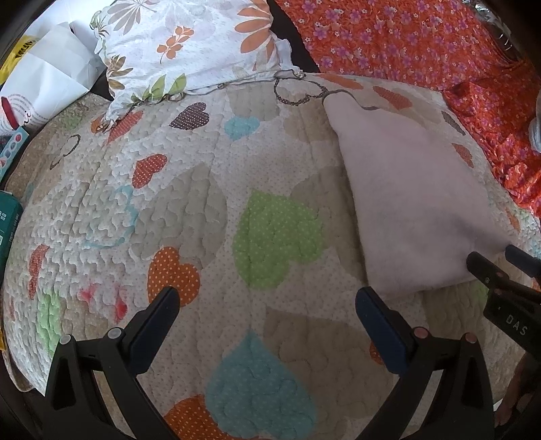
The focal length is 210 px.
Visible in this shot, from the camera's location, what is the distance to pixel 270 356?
0.13 m

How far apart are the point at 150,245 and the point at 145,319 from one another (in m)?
0.13

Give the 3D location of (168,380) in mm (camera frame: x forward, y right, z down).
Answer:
(117, -78, 120)

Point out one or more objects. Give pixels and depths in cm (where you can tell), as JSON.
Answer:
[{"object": "floral pillow", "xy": [193, 44]}, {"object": "garment", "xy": [413, 203], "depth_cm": 12.9}]

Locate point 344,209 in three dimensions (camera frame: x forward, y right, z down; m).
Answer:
(0.184, 0.071, -0.016)

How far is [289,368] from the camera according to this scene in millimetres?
123

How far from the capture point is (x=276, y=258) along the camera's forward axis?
16.7 centimetres

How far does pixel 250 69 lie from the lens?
314 mm

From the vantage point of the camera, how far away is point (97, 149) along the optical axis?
0.27m

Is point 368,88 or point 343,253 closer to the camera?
point 343,253

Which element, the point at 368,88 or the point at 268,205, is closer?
the point at 268,205

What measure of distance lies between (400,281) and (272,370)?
0.361 feet

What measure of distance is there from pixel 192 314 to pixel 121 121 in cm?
40.1

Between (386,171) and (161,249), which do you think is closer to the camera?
(386,171)

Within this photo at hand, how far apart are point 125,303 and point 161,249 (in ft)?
0.21

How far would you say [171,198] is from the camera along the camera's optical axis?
208mm

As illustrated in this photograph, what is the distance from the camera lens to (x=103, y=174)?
0.794ft

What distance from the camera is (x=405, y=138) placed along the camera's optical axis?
20.8 cm
